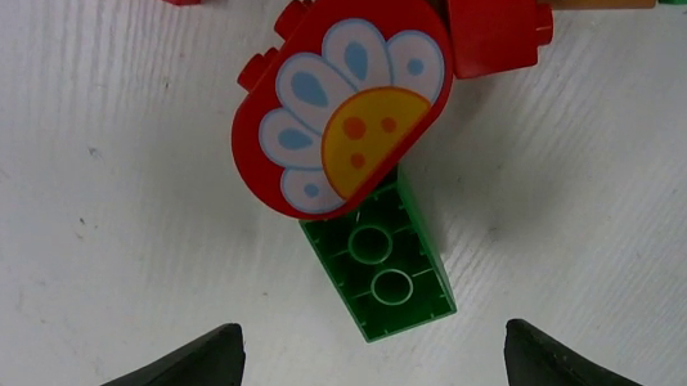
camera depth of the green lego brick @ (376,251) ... 0.15 m
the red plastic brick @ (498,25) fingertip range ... 0.09 m
